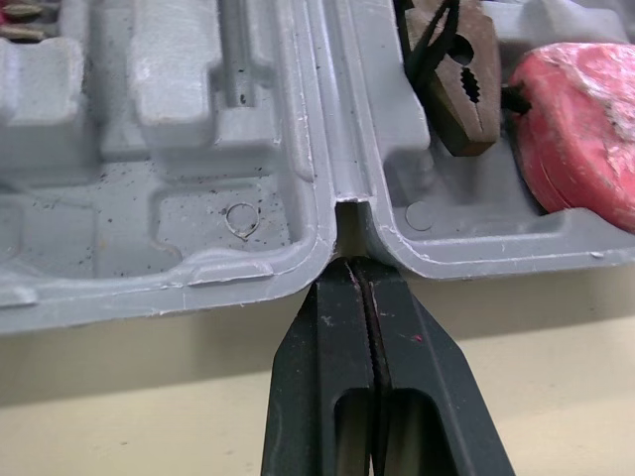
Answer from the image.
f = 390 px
lens-to-surface at (80, 289) distance: 0.07 metres
camera range to the surface at (264, 291): 0.07 metres
the surface at (262, 140) vs the surface at (520, 143) farther: The surface at (520, 143)
distance between the surface at (262, 140) and the surface at (264, 291): 0.04 metres
depth of the surface at (76, 220): 0.09 metres
the surface at (568, 418) observed depth: 0.10 metres
